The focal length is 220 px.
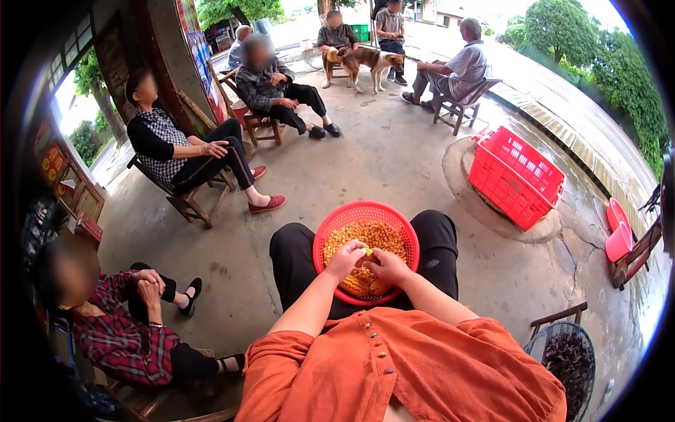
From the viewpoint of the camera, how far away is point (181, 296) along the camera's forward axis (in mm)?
776

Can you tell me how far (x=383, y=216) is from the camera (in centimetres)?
70.8

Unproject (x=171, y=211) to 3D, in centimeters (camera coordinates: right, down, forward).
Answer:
(-144.1, 4.9, 132.0)

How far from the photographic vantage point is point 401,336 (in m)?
0.320

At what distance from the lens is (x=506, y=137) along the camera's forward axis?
3.954ft

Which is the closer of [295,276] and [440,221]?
[295,276]

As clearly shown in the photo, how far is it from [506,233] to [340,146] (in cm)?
136.9

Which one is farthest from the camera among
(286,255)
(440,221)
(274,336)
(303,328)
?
(440,221)

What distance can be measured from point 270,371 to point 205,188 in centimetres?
163.5

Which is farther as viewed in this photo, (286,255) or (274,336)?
(286,255)

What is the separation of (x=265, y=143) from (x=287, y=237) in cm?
141.5

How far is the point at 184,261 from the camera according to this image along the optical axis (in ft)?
3.526

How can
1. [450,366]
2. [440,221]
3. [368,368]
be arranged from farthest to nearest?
1. [440,221]
2. [368,368]
3. [450,366]

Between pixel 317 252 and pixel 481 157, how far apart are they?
109.4cm

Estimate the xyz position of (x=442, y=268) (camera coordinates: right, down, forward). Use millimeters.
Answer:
(258, 175, 542)

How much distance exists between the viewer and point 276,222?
4.055ft

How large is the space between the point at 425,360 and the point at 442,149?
1.688 m

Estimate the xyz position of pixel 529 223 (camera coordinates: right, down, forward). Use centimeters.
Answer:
(112.0, 11.3, 100.5)

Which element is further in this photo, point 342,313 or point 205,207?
point 205,207

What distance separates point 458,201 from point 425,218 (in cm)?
79.1

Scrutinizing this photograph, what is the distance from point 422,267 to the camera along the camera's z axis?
55.4cm

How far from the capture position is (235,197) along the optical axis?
4.445 ft

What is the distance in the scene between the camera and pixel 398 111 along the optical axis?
2062 mm
